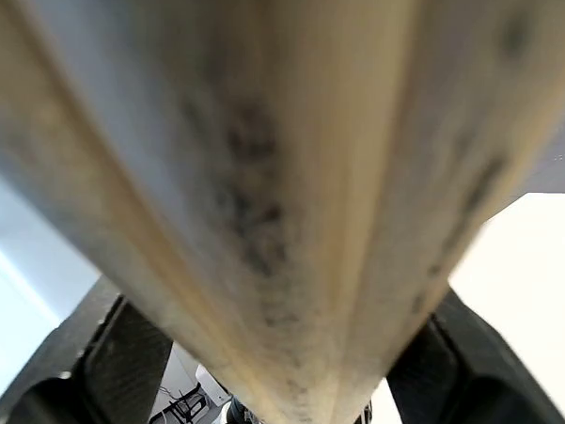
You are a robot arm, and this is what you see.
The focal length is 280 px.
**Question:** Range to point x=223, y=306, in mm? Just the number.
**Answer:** 53

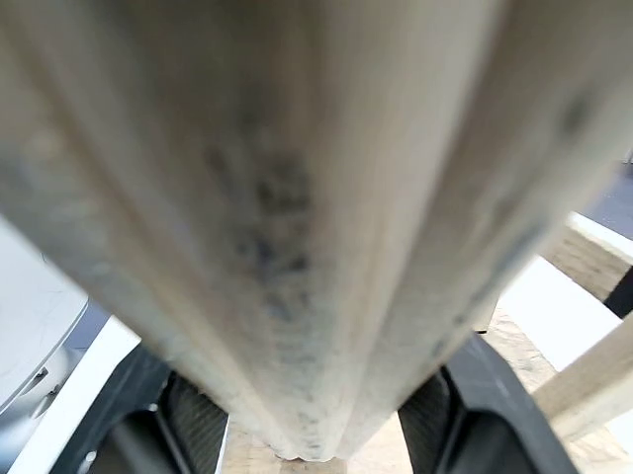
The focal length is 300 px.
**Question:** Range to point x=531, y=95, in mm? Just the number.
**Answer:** 32

